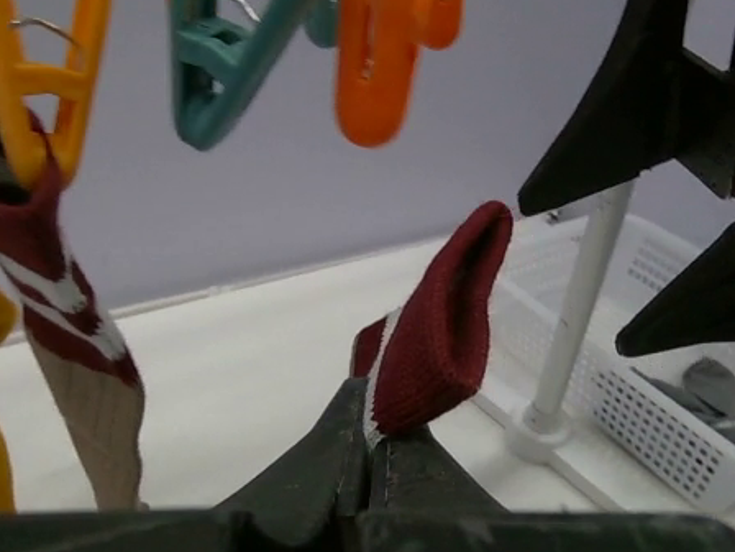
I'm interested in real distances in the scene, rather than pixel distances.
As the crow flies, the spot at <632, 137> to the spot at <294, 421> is 39.6 cm.
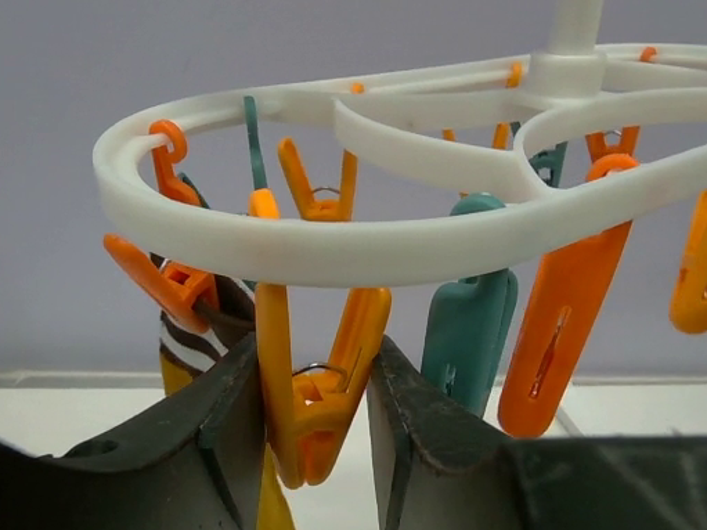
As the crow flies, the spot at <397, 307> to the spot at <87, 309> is 34.1 cm.
